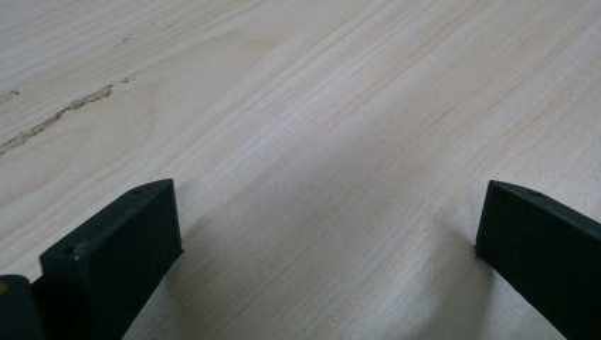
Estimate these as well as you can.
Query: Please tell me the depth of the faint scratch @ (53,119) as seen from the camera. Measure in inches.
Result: 4.7
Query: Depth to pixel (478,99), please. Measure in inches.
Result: 4.8
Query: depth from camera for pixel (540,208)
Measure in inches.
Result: 2.5
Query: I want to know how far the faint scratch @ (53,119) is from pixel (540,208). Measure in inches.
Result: 6.3
